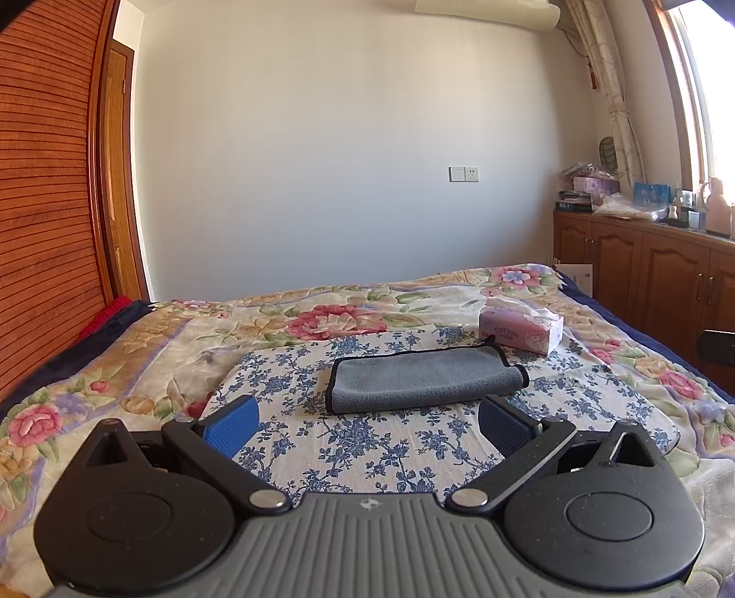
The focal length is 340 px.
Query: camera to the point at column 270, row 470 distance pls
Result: 0.357m
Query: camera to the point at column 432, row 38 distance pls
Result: 1.468m
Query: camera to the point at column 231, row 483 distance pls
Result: 0.063m
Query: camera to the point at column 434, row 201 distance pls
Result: 1.792m
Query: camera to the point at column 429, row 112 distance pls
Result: 1.628m
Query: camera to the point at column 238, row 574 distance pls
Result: 0.039m
